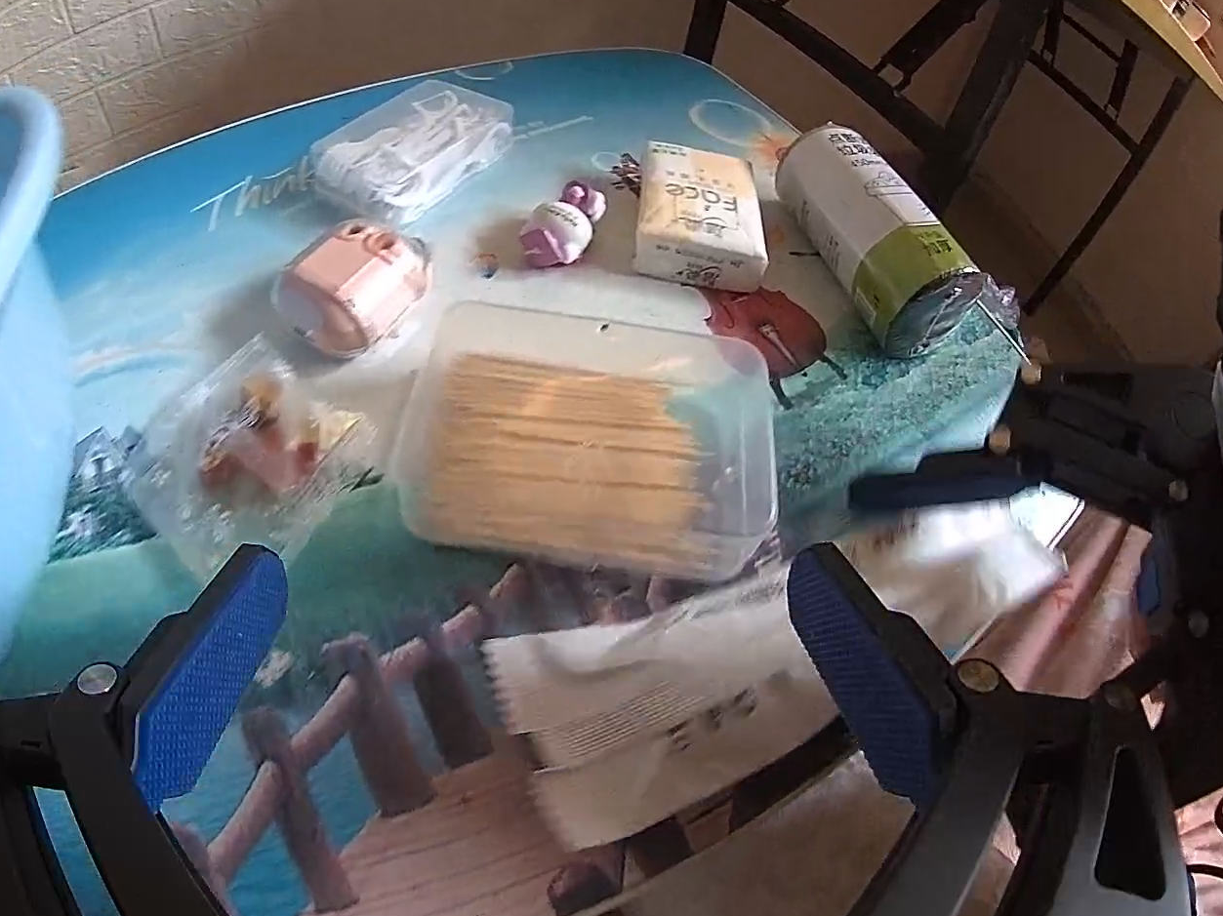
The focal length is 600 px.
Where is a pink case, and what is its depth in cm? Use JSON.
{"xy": [353, 290], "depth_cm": 17.2}
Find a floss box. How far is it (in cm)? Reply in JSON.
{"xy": [412, 153], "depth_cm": 22.5}
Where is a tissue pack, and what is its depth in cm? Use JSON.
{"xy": [700, 217], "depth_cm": 20.8}
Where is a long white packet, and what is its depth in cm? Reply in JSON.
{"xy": [656, 699], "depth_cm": 13.1}
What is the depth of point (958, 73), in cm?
40.6
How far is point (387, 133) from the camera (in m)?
0.231
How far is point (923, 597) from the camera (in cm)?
13.4
